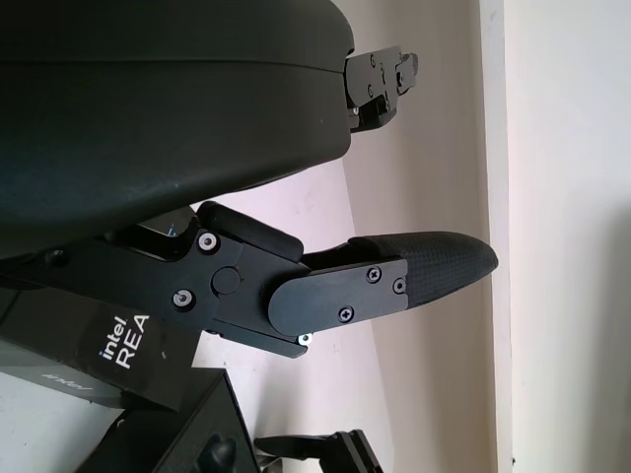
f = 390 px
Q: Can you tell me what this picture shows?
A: A black robotic hand with a jointed, screwed-together finger is seen up close above a pale surface, with dark Intel-branded boxes and other black items nearby.
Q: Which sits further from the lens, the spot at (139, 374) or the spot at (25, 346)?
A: spot at (139, 374)
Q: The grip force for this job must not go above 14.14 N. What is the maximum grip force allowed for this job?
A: 14.14 N
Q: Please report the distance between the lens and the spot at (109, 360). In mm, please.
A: 104
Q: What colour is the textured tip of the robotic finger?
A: Black
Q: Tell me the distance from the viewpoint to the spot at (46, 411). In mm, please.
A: 114
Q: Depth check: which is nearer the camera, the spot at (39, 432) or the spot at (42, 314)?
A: spot at (42, 314)
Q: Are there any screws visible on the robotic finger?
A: Yes, several.
